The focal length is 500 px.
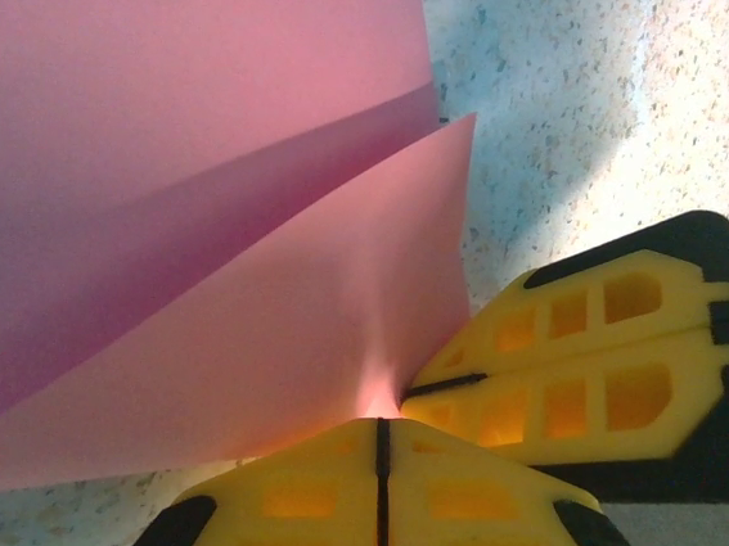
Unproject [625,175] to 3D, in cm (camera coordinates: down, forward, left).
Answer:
(-3.1, 15.7, -8.4)

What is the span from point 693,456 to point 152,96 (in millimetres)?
82

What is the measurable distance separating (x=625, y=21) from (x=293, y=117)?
10.7 cm

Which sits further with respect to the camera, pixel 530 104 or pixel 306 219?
pixel 530 104

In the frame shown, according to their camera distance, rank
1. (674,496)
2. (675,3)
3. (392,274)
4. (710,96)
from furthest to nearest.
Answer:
(710,96), (675,3), (392,274), (674,496)

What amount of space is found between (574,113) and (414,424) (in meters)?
0.091

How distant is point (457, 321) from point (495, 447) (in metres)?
0.036

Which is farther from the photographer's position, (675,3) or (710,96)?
(710,96)

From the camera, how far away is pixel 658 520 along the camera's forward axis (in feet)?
0.209

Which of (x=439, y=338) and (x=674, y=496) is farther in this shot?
(x=439, y=338)

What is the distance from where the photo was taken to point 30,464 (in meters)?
0.062

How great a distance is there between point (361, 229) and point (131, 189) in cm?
3.8

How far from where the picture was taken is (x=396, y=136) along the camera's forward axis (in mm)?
90

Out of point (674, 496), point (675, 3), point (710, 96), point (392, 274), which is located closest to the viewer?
point (674, 496)

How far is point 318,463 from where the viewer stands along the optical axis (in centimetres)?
7.3

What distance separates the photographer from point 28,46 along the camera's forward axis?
0.173ft

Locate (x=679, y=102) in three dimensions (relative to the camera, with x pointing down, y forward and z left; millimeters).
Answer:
(-60, 169, -110)

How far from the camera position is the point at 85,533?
73 mm

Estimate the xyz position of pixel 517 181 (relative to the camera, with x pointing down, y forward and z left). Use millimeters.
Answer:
(-22, 119, -37)

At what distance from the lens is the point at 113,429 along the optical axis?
6.7cm

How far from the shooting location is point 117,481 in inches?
2.92

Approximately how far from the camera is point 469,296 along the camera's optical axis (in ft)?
0.392

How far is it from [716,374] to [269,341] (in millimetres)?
65
